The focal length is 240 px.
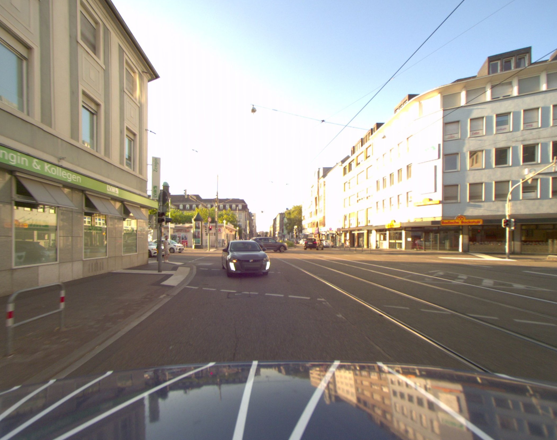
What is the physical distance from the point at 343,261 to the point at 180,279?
11367 mm

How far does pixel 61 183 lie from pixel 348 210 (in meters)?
45.3

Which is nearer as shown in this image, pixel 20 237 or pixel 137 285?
pixel 20 237

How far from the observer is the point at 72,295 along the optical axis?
20.4ft

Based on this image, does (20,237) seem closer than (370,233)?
Yes

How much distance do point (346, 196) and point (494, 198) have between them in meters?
25.7

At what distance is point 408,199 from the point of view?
95.6ft

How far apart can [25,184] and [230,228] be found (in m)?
44.0

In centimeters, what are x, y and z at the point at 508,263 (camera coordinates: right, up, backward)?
(1516, -301, -1746)

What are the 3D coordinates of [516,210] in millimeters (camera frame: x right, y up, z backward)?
(21020, 711, -23979)

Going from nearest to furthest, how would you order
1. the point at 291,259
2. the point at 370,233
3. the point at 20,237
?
1. the point at 20,237
2. the point at 291,259
3. the point at 370,233

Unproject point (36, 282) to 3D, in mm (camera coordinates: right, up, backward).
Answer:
(-7079, -1801, -6275)

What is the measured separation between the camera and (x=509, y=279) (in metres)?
10.5

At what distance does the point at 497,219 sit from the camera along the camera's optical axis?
24.3 m

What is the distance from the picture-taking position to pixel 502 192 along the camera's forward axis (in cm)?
2456

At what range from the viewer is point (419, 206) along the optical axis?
2717 centimetres

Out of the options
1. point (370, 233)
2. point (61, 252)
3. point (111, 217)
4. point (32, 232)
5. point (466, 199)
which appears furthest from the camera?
point (370, 233)

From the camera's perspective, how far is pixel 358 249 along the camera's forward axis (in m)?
35.8

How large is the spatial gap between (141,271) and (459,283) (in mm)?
13291

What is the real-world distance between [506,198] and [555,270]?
1343 cm

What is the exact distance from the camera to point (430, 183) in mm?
26574

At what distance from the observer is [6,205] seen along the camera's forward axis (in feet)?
18.4

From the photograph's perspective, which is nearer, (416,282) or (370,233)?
(416,282)
